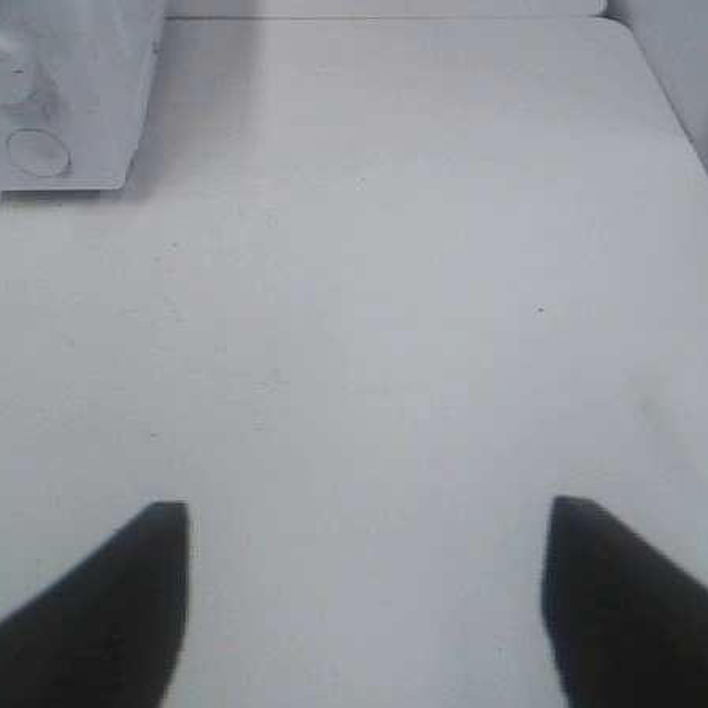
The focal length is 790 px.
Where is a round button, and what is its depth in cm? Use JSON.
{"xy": [37, 151], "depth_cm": 48.8}
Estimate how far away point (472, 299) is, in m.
0.489
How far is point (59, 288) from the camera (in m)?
0.486
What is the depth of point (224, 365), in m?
0.450
